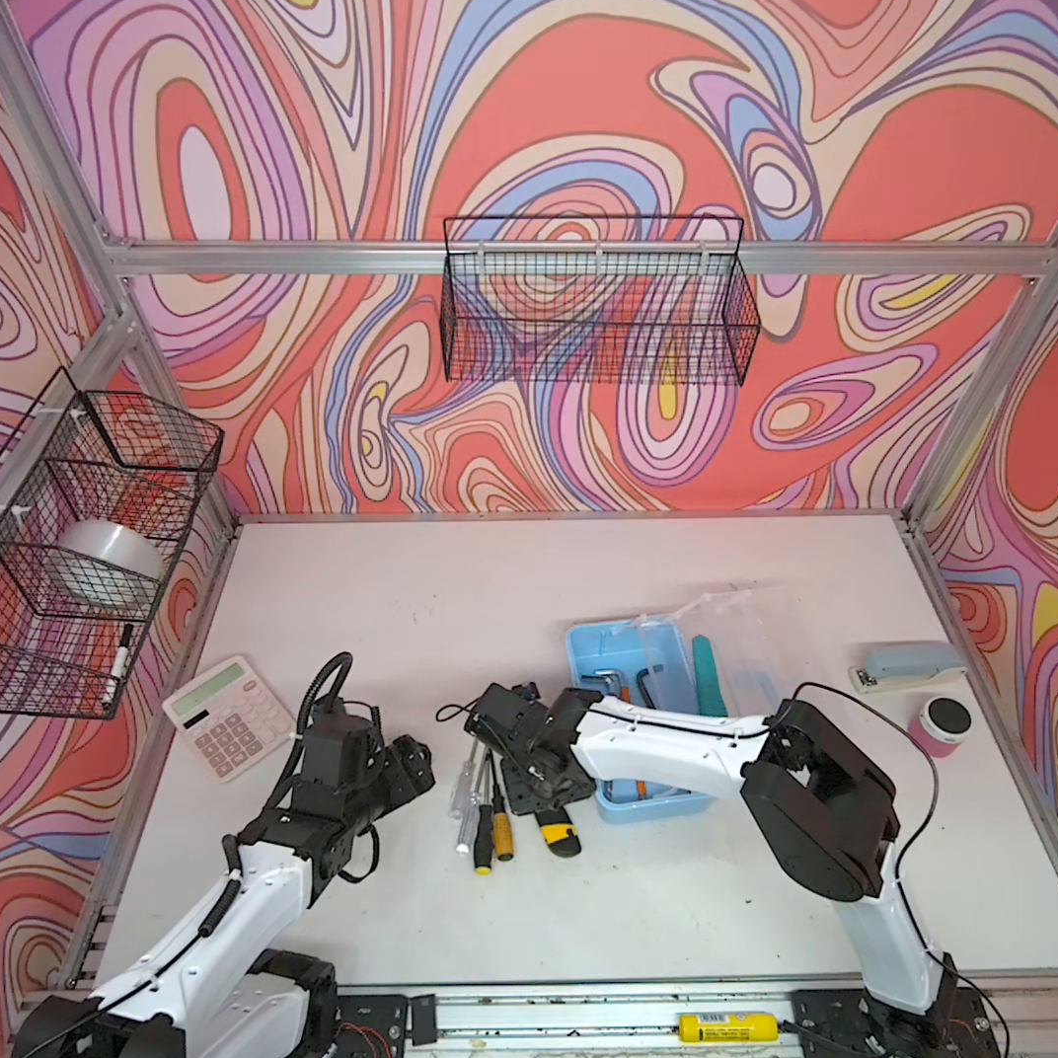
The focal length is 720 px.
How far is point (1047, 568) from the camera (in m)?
0.955
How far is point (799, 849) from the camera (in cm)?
52.0
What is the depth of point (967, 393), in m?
1.097
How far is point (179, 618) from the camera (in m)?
1.123
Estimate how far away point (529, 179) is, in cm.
88.2
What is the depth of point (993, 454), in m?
1.079
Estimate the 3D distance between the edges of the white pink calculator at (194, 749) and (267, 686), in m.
0.118
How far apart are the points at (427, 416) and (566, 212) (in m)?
0.367
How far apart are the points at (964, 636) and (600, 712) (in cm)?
78.1
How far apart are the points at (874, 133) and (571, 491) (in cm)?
63.9
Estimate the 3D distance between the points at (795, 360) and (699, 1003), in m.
0.853
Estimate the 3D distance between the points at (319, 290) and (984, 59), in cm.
82.7
